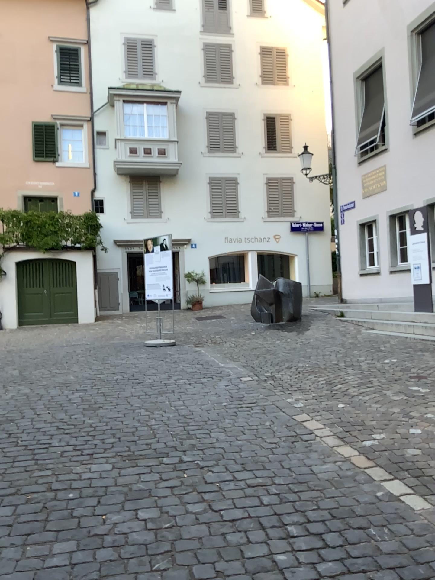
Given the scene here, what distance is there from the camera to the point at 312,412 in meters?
4.60

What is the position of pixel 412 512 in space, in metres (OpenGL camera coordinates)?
(1.11, -1.30, -2.73)

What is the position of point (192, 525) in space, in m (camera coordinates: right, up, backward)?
(-0.13, -1.32, -2.62)

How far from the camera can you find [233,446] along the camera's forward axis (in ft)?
12.6

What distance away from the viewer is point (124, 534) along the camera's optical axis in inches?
99.9

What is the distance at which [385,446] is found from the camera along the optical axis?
12.0ft

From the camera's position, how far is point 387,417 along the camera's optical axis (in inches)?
169

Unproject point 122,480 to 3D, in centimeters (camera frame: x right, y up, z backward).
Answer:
(-63, -132, -322)

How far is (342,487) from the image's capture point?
3062mm

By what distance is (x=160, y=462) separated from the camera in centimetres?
352

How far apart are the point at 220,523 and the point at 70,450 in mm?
1643

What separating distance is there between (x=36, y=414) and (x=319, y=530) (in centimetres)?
338

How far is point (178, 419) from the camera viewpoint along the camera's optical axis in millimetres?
4609

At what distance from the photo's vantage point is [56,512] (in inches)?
111
